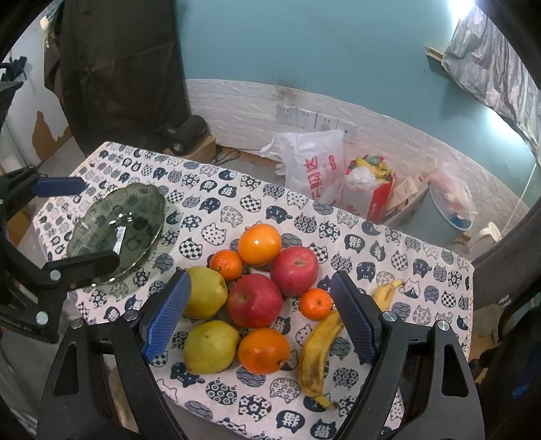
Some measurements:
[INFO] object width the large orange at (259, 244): 2.6 inches
